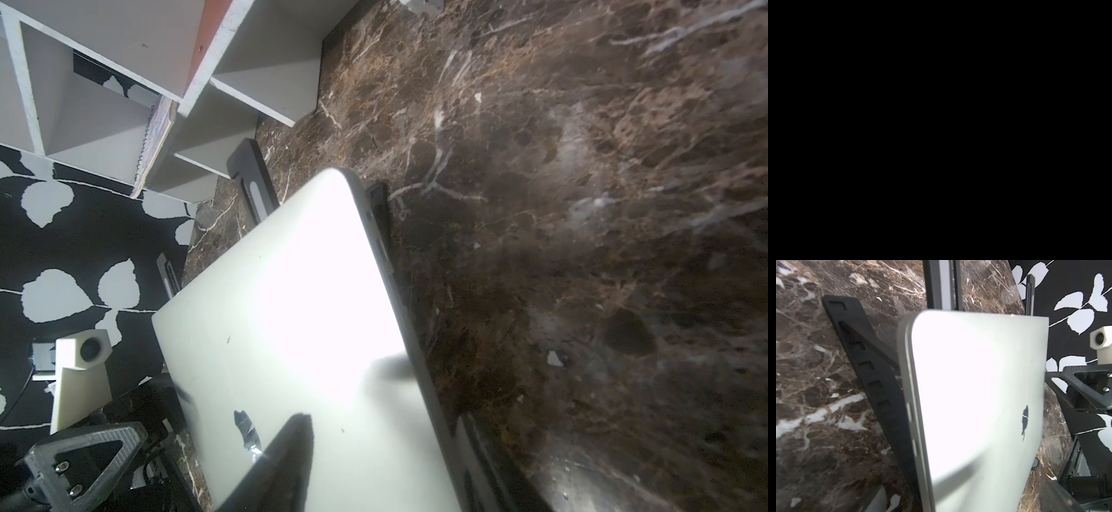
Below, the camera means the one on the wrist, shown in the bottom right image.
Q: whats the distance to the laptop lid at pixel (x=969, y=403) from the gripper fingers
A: around 46 mm
